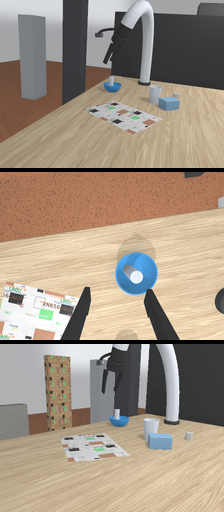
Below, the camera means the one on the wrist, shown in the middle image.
### Depth of the cylinder located at (x=133, y=274) from the viewer?
That's 22.8 centimetres.

### Of the bowl located at (x=142, y=266) and the point at (x=128, y=203), which lies nearer to the camera?
The bowl located at (x=142, y=266).

### At what distance from the camera does the point at (x=58, y=224) appear?
Somewhere near 96.7 centimetres.

### What depth does the camera see the point at (x=192, y=199) at?
That's 103.7 centimetres.

### how far away is the point at (x=137, y=307) from the camera in this shot
Somewhere near 33.0 centimetres.

